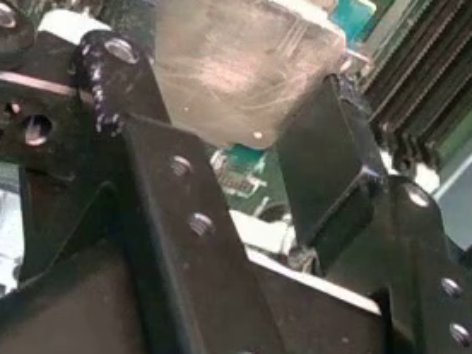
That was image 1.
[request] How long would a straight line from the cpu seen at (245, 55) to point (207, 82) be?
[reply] A string stretched from the cpu seen at (245, 55) to point (207, 82) would measure 1.1 cm.
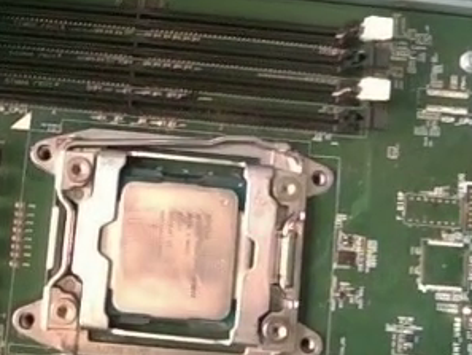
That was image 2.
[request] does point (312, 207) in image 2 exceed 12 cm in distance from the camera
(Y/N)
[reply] Y
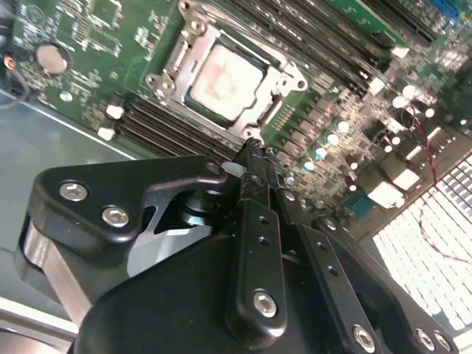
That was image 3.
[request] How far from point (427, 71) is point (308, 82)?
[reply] The segment joining point (308, 82) and point (427, 71) has a length of 8.3 cm.
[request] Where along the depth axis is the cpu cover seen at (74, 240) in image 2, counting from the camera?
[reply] The cpu cover seen at (74, 240) in image 2 lies at roughly 20.4 cm from the camera.
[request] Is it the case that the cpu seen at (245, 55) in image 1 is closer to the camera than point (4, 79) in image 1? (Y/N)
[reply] N
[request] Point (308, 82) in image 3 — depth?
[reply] The camera is separated from point (308, 82) in image 3 by 21.1 cm.
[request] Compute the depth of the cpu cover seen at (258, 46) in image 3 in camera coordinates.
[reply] In camera coordinates, the cpu cover seen at (258, 46) in image 3 has a depth of 19.8 cm.
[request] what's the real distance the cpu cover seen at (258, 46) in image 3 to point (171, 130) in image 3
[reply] Taking depth into account, the cpu cover seen at (258, 46) in image 3 and point (171, 130) in image 3 are 9.1 cm apart.
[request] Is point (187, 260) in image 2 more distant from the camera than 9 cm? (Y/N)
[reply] Y
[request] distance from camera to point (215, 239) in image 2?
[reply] The image puts point (215, 239) in image 2 at a depth of 20.7 cm.
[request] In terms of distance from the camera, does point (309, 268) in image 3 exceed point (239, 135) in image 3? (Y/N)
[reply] N
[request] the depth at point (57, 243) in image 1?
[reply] The estimated depth of point (57, 243) in image 1 from the camera is 9.7 cm.
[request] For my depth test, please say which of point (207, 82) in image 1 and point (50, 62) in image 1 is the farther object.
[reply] Of the pair point (207, 82) in image 1 and point (50, 62) in image 1, the one farther out is point (207, 82) in image 1.
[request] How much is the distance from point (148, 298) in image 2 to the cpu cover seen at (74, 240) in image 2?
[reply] The segment joining point (148, 298) in image 2 and the cpu cover seen at (74, 240) in image 2 has a length of 3.1 cm.
